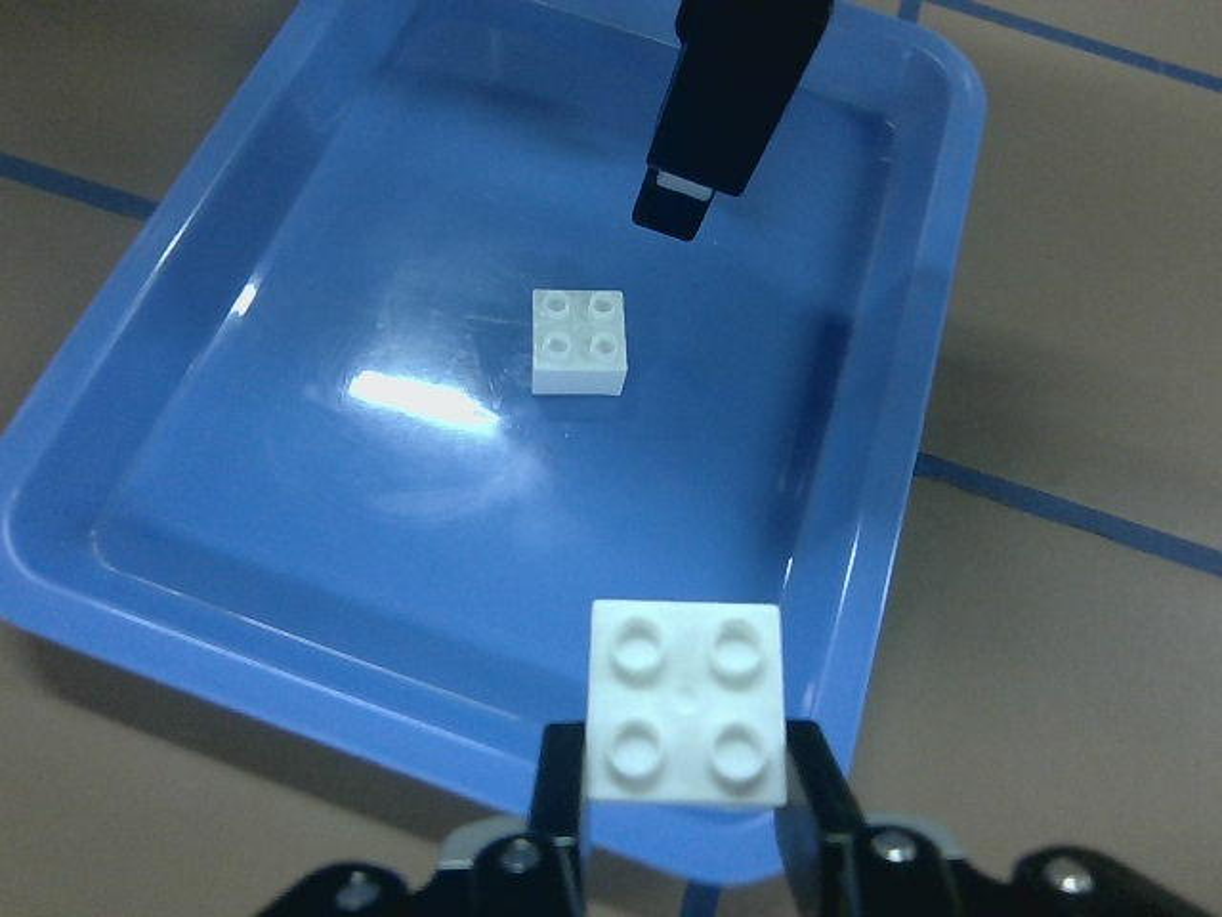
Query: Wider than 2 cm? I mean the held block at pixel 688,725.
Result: Yes
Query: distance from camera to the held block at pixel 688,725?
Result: Approx. 14.1 cm
